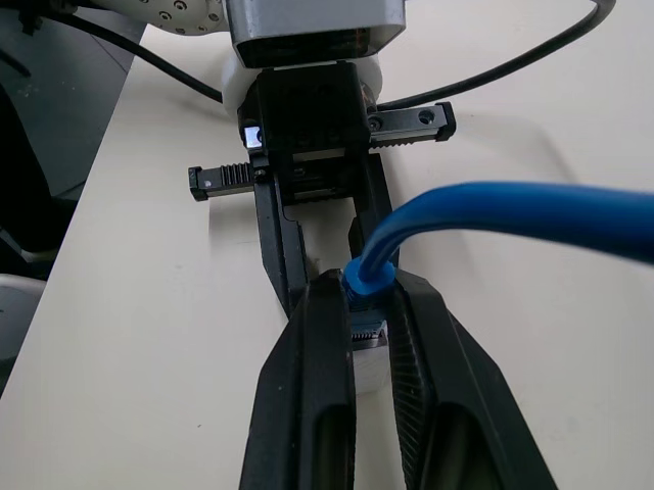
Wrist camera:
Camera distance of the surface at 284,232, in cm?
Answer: about 13.4 cm
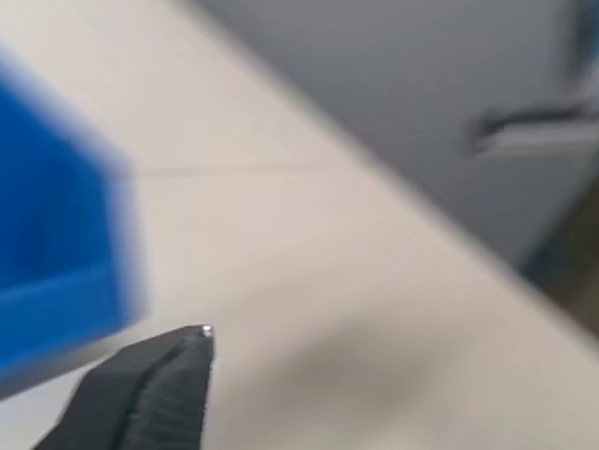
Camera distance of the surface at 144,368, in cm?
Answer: about 8.1 cm
